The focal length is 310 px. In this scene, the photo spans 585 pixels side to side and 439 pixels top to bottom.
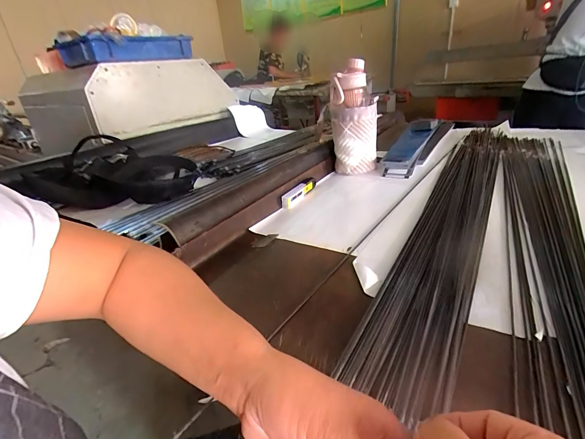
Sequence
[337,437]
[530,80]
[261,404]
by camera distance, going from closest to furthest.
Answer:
[337,437] → [261,404] → [530,80]

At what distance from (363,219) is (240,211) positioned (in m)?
0.21

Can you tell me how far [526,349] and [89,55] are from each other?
1391mm

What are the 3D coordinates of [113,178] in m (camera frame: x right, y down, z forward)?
(-0.401, -0.092, 0.703)

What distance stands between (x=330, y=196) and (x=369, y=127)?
19.5 centimetres

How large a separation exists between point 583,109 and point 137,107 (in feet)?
6.30

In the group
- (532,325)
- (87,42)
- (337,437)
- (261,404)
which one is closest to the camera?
(337,437)

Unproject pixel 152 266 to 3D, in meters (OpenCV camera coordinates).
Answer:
(-0.130, 0.043, 0.289)

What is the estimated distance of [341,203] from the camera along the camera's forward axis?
0.63m

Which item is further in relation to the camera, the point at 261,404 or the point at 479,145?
the point at 479,145

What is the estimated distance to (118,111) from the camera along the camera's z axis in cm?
115.7

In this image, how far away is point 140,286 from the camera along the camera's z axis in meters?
0.27

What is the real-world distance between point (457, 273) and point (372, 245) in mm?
117

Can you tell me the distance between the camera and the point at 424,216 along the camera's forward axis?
52.7 centimetres

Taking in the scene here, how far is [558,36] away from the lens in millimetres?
1447

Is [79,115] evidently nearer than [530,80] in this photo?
Yes

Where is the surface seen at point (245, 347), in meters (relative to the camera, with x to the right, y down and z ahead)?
(-0.032, 0.087, 0.212)

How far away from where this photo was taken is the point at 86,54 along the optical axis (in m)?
1.09

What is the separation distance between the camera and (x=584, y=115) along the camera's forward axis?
4.673 ft

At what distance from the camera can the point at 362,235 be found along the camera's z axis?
493 millimetres

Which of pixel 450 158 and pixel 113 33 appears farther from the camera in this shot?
pixel 113 33

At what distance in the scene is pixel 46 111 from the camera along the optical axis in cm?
149.7

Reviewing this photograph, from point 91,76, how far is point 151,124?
0.23m
